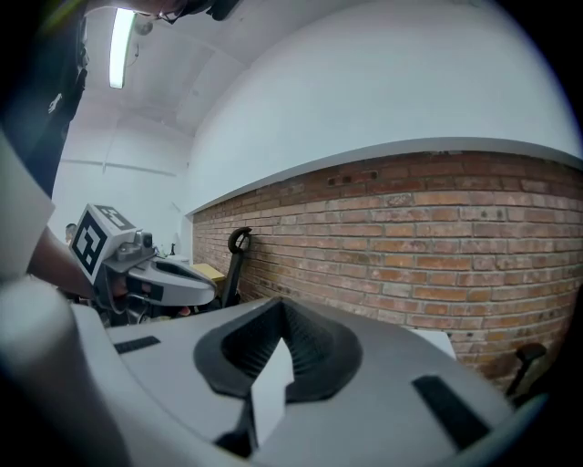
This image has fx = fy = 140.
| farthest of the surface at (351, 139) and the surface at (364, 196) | the surface at (364, 196) |
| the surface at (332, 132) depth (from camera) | 0.446 meters |
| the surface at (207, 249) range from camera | 1.528 meters |
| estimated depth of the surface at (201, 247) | 1.669 meters |
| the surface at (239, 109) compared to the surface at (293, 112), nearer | the surface at (293, 112) |
